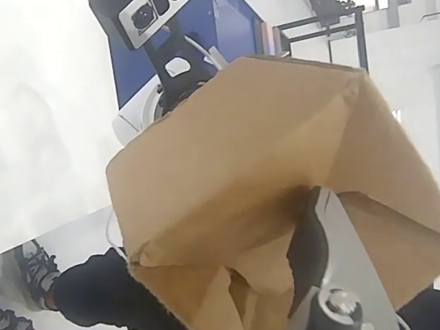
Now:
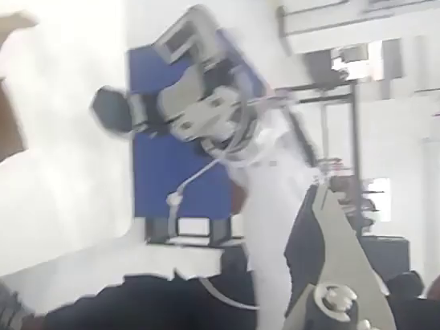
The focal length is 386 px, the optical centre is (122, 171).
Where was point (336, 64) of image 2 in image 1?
out of view
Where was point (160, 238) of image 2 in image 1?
hidden
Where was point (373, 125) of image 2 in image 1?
[382, 56]
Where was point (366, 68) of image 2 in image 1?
out of view
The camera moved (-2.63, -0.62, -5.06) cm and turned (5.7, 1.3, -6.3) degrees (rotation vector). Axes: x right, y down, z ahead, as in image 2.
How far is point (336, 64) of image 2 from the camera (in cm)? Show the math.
In image 1: out of view, so can't triangulate
Depth by eye: about 635.6 cm
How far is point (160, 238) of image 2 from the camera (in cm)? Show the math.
In image 1: hidden, so can't triangulate
Depth by eye: about 230.4 cm
